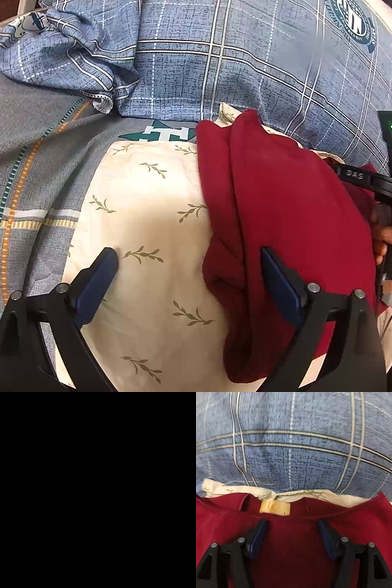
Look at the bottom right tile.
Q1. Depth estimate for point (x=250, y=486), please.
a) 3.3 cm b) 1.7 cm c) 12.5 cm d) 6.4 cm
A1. c

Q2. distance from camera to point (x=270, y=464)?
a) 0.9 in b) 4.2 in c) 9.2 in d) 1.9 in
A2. b

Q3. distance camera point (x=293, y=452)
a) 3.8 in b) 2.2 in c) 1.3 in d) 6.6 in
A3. a

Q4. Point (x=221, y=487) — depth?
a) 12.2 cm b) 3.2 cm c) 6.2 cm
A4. a

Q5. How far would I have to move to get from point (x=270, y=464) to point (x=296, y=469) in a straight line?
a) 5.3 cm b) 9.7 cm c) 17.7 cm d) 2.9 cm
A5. d

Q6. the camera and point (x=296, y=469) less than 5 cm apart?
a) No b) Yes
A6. a

